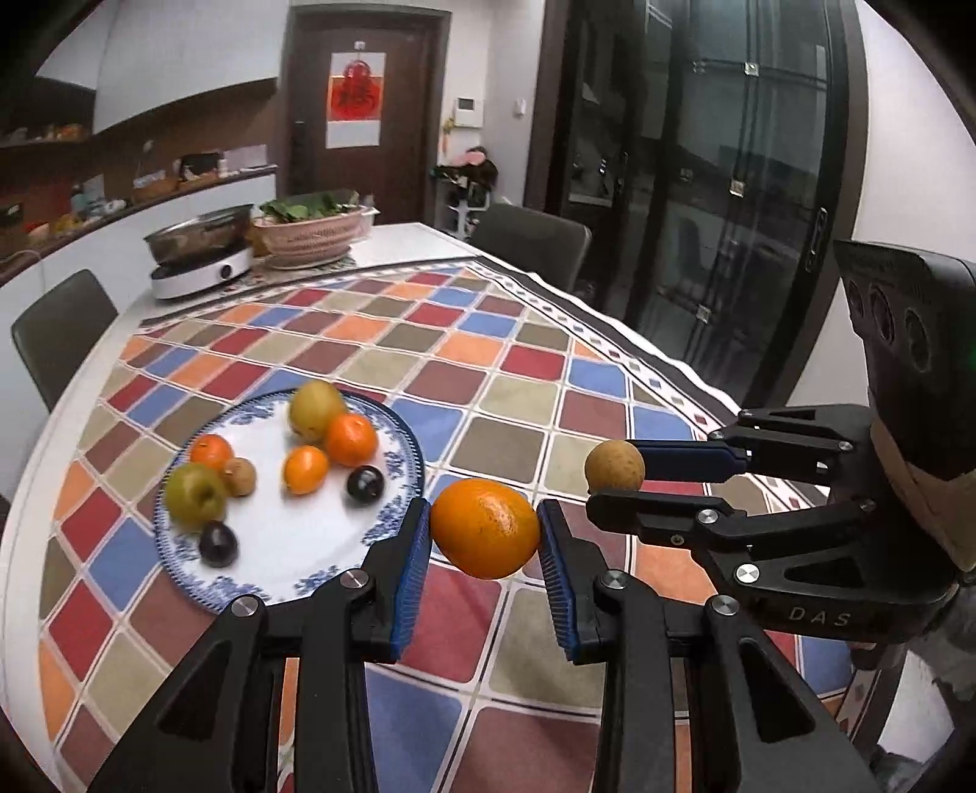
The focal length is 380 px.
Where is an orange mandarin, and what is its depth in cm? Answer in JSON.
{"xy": [485, 528], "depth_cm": 10.6}
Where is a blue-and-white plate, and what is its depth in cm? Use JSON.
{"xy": [293, 574], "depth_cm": 18.8}
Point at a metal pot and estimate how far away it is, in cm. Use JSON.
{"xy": [202, 251], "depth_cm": 51.4}
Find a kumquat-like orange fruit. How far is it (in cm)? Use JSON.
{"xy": [305, 468], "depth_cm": 23.3}
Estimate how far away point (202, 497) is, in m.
0.187
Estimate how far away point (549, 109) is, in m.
1.391
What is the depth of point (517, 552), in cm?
10.7
